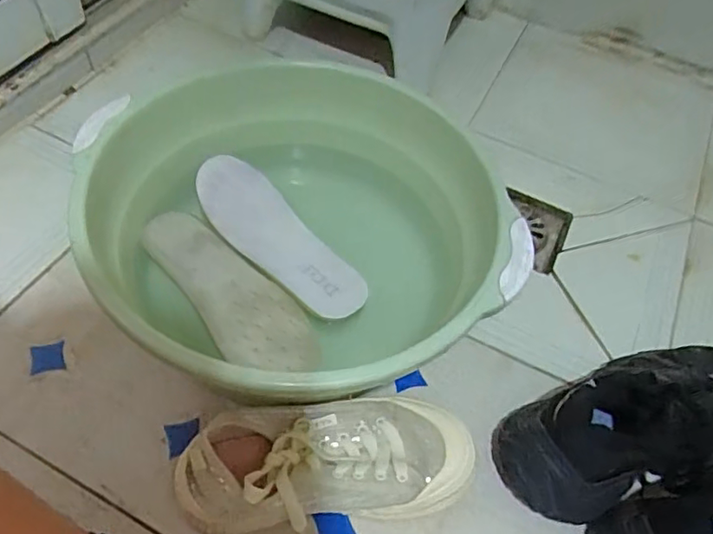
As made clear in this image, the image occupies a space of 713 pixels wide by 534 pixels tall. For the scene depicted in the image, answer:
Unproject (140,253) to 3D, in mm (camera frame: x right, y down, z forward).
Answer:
(-207, -13, 549)

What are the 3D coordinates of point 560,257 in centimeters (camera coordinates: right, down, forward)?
(23.9, -1.1, 69.8)

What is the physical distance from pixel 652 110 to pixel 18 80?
85.2cm

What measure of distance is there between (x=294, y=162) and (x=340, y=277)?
19.4 centimetres

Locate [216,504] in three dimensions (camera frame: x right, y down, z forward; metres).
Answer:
(-0.103, 0.174, 0.426)

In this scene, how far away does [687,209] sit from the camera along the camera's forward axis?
29.30 inches

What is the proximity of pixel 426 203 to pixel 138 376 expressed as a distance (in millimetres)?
338

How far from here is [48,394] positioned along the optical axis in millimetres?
514

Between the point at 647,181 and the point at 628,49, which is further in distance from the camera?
the point at 628,49

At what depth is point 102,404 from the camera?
51.7cm

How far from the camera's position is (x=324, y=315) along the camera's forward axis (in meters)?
0.526

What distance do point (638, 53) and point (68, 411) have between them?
941 millimetres

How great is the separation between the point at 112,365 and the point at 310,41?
0.572 m

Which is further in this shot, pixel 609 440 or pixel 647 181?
pixel 647 181

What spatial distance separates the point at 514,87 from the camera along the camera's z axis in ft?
2.824

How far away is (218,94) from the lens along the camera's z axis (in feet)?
1.956

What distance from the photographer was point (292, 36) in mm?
869

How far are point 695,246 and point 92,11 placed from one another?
32.81 inches

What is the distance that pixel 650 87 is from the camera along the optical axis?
885mm

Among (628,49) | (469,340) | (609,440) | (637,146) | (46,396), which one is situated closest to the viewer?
(609,440)

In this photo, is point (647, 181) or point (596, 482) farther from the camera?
point (647, 181)

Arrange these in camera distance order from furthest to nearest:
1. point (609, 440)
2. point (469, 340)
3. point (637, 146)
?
point (637, 146), point (469, 340), point (609, 440)

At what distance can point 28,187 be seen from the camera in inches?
25.84
